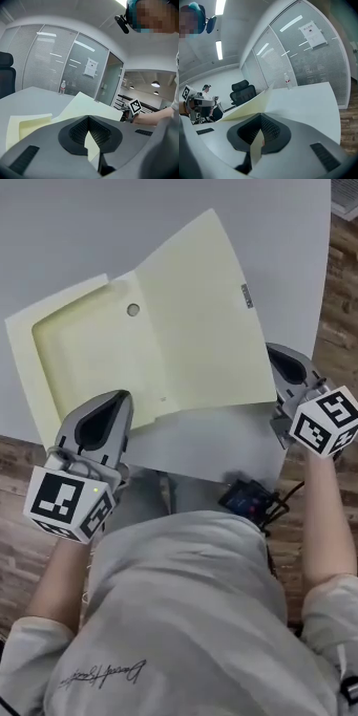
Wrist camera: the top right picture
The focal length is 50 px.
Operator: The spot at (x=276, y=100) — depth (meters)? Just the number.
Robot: 0.52
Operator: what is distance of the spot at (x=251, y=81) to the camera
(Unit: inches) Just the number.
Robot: 105
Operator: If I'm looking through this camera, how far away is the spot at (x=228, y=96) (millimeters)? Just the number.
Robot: 2773
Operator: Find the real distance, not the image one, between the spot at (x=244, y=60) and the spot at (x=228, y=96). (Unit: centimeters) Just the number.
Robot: 238
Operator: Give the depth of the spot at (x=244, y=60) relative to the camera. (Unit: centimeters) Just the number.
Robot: 231
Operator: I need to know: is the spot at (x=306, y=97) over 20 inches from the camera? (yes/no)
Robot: no
